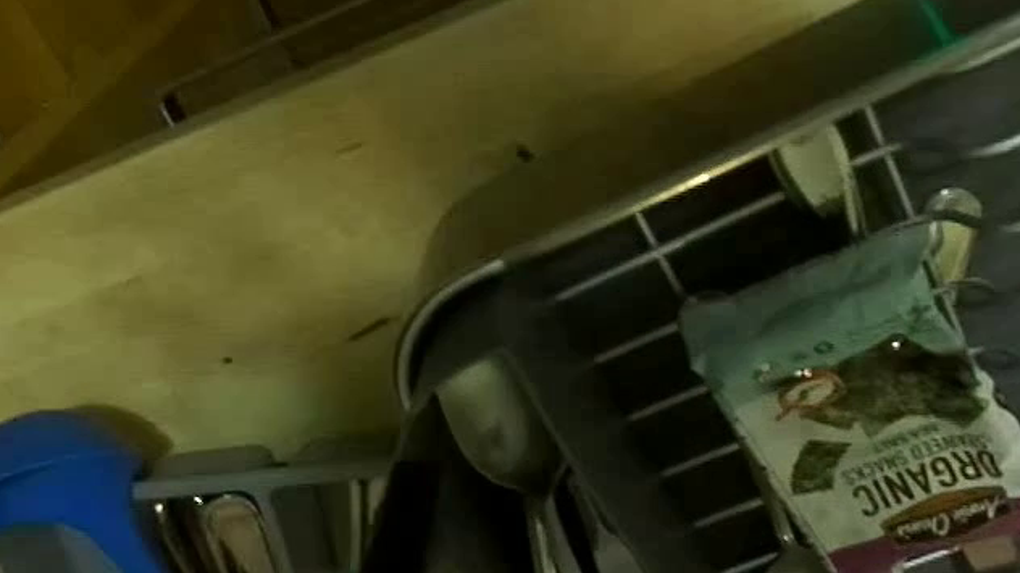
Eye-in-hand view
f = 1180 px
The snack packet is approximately 8.2 centimetres in width.
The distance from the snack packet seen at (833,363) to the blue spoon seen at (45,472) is 31.0 centimetres.
